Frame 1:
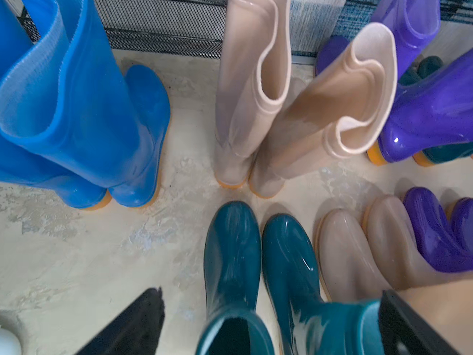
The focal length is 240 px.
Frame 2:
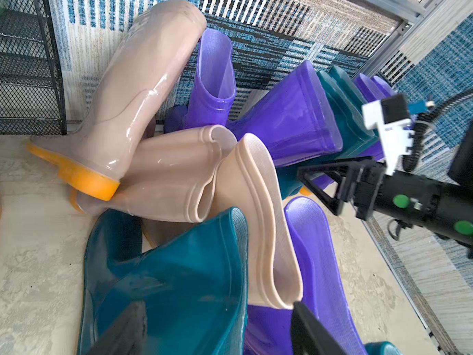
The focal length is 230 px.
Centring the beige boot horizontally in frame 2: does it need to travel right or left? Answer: right
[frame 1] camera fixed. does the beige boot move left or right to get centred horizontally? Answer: left
